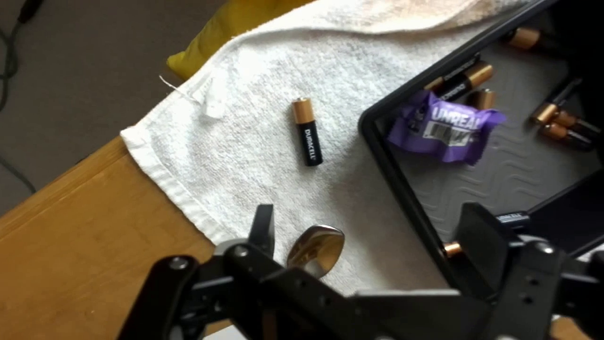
Q1. Sanity check: how long is the purple packet really?
A1. About 0.058 metres

Q2. How wide do my fingers need to spread to hold the purple packet?
A2. About 0.039 metres

